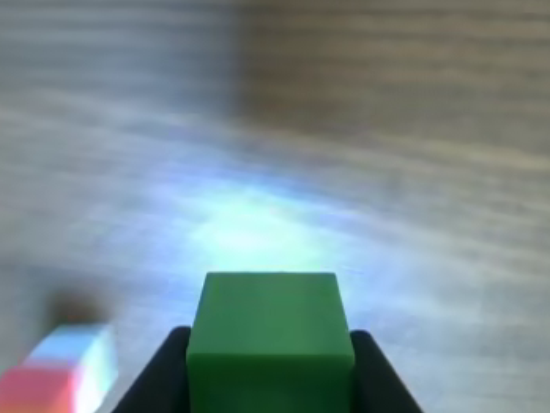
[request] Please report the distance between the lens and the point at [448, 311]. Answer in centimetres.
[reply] about 21.6 centimetres
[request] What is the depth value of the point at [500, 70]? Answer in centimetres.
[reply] about 19.4 centimetres
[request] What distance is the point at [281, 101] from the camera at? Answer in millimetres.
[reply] about 199 millimetres
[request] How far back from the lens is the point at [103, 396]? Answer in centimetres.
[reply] about 21.9 centimetres
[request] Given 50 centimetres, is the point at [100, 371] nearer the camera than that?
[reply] yes
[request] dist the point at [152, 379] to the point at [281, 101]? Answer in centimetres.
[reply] about 13.9 centimetres
